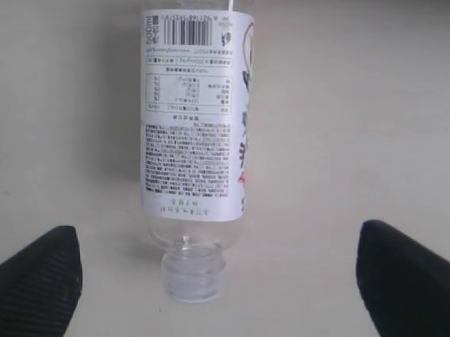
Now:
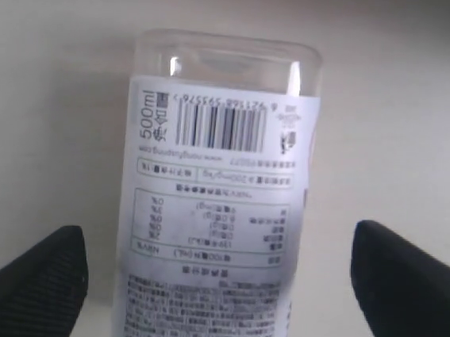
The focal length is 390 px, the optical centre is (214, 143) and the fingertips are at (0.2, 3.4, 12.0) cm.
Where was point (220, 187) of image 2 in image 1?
[189, 67]
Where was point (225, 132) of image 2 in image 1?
[189, 34]
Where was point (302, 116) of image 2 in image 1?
[234, 23]
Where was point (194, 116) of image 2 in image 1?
[172, 27]
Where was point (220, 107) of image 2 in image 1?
[186, 20]
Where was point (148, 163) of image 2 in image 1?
[150, 58]
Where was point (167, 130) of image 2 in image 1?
[159, 36]
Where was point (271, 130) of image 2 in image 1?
[215, 31]
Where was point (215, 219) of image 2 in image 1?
[188, 86]
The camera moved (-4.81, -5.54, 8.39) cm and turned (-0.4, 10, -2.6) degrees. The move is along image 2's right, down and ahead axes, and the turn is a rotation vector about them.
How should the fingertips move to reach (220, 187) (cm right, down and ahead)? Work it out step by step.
Same point in image 1: (189, 67)
Lens distortion: small
Without the rotation = (189, 67) rotated by (0.4, -10, 2.6) degrees = (123, 59)
Shift in y = 59 - 187 = -128 px
Pixels from centre = 59 - 143 = -84 px
Depth = (focal length · move down - pixels from centre · move ahead) / shift = (390 · (-5.54) - (-84) · 8.39) / (-128) = (-2160.6 - (-704.76)) / (-128) = -1455.84 / (-128) = 11.4 cm
Right of the camera = (x - centre x) · depth / focal length = (220 - 214) · 11.4 / 390 = 0.2 cm
Down from the camera = (y - centre y) · depth / focal length = (187 - 143) · 11.4 / 390 = 1.3 cm
From the fingertips = (right, down, depth) - fingertips = (0.2, 1.3, 11.4) - (0.2, 3.4, 12.0) = (0.0, -2.1, -0.6) cm
Between the fingers? no
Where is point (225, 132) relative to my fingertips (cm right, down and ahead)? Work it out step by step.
Same point in image 1: (189, 34)
Lens distortion: small
Without the rotation = (189, 34) rotated by (0.4, -10, 2.6) degrees = (124, 26)
Shift in y = 26 - 132 = -106 px
Pixels from centre = 26 - 143 = -117 px
Depth = (focal length · move down - pixels from centre · move ahead) / shift = (390 · (-5.54) - (-117) · 8.39) / (-106) = (-2160.6 - (-981.63)) / (-106) = -1178.97 / (-106) = 11.1 cm
Right of the camera = (x - centre x) · depth / focal length = (225 - 214) · 11.1 / 390 = 0.3 cm
Down from the camera = (y - centre y) · depth / focal length = (132 - 143) · 11.1 / 390 = -0.3 cm
From the fingertips = (right, down, depth) - fingertips = (0.3, -0.3, 11.1) - (0.2, 3.4, 12.0) = (0.1, -3.7, -0.9) cm
Between the fingers? no
